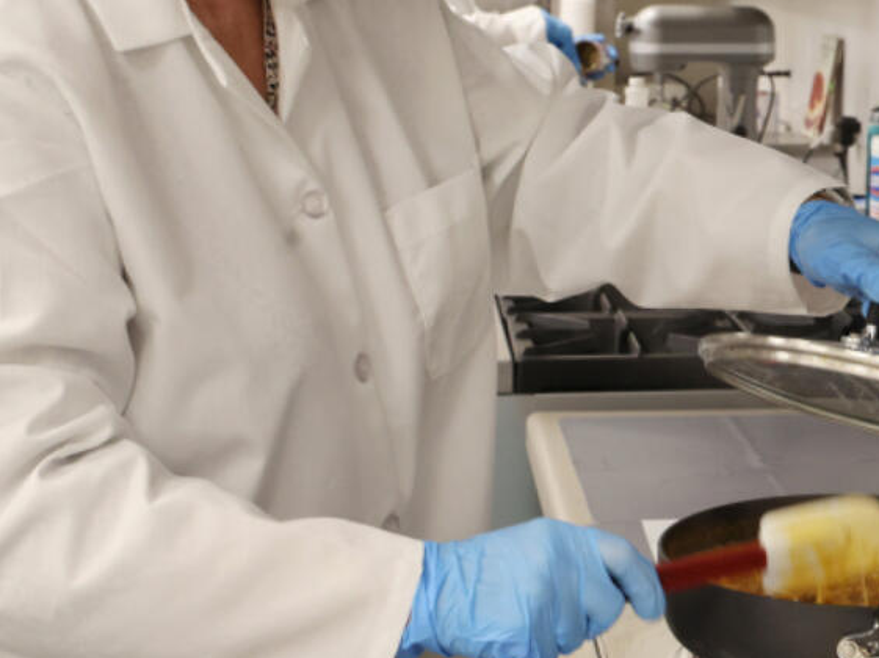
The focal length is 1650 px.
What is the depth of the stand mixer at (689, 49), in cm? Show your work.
Edge pixels: (619, 48), (775, 48)
Real span ≈ 31.6 cm
Apparent span = 775 − 619 = 156 px
Distance from the camera = focal length × real span / apparent span = 1650 × 31.6 / 156 = 334.2 cm
